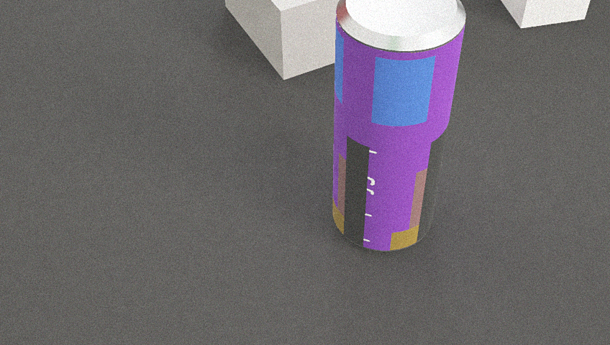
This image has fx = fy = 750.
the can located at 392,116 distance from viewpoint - 313 mm
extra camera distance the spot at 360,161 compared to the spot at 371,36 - 47 mm
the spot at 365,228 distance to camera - 370 mm
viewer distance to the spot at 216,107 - 465 mm
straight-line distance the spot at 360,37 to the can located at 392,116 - 38 mm
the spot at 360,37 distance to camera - 294 mm
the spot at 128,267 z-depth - 380 mm
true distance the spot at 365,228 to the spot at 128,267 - 122 mm
